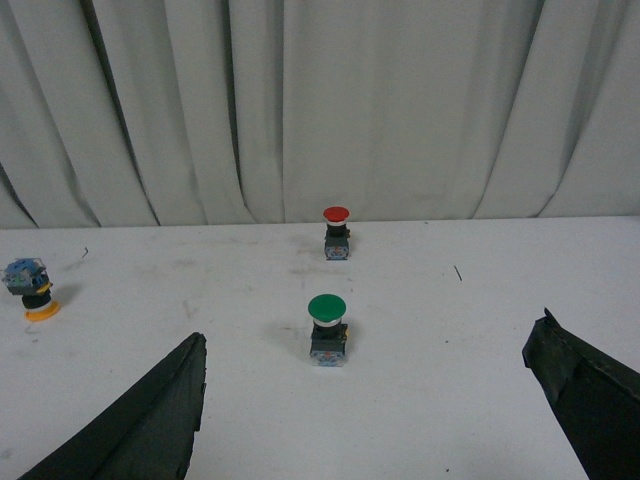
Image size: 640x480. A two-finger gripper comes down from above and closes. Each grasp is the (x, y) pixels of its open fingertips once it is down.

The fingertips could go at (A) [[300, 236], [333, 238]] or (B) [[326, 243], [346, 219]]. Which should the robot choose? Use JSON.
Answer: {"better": "B", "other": "finger_hits_object"}

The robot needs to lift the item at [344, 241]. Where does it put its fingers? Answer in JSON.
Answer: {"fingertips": [[316, 231], [355, 230]]}

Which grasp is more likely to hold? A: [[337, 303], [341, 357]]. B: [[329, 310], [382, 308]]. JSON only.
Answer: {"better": "A", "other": "finger_hits_object"}

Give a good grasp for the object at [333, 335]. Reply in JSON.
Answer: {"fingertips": [[299, 329], [355, 328]]}

